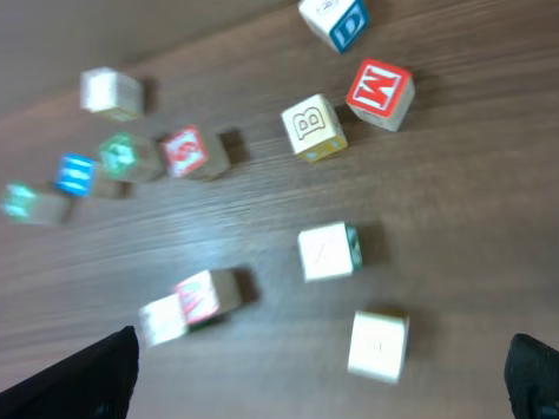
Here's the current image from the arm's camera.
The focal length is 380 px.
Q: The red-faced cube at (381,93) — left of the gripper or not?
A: no
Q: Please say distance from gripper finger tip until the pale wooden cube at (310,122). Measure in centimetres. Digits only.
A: 17.8
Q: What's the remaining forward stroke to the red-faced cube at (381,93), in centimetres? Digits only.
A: 16.8
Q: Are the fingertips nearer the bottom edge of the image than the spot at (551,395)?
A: no
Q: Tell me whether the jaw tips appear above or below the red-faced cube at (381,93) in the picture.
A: below
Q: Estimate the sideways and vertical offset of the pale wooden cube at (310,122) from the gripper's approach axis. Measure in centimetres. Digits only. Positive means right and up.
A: (-0.8, 2.1)
